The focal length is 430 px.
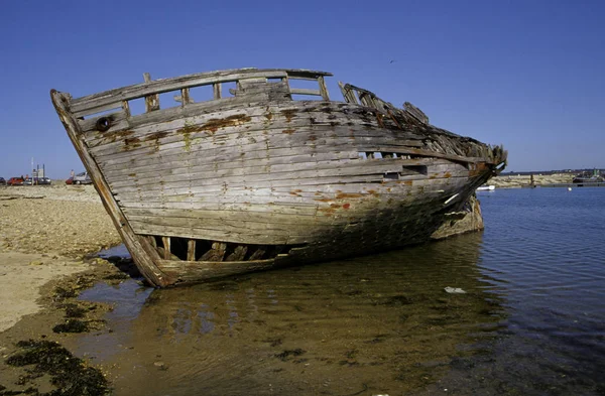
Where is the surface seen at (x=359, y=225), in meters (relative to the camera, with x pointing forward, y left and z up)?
(9.42, -1.26, -0.60)

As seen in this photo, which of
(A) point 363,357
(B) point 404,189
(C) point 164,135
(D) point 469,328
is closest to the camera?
(A) point 363,357

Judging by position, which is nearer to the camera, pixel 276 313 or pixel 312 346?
pixel 312 346

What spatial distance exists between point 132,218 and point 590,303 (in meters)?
8.08

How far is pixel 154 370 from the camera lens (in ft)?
15.7

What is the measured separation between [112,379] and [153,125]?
4.49 meters

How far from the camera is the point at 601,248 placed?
42.2 feet

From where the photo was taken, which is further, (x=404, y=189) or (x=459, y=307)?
(x=404, y=189)

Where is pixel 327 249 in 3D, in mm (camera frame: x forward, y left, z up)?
(9695, -562, -1170)

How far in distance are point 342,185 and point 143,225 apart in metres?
3.87

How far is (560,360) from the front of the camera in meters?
4.96

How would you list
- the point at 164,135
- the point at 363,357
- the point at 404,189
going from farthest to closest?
the point at 404,189 → the point at 164,135 → the point at 363,357

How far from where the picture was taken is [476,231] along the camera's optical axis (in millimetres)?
17281

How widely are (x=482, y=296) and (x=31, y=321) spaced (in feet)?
24.2

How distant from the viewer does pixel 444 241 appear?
14.9m

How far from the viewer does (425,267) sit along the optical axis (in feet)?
33.9

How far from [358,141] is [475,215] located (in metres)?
10.3

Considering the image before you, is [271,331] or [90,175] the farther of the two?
[90,175]

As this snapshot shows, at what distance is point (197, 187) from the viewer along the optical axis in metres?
7.74

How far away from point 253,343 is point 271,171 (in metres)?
3.38

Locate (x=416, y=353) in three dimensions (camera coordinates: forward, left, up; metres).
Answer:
(5.19, -1.39, -1.89)

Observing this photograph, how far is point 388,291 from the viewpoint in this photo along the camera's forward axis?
814 centimetres

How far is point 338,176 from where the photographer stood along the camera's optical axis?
8.52 m
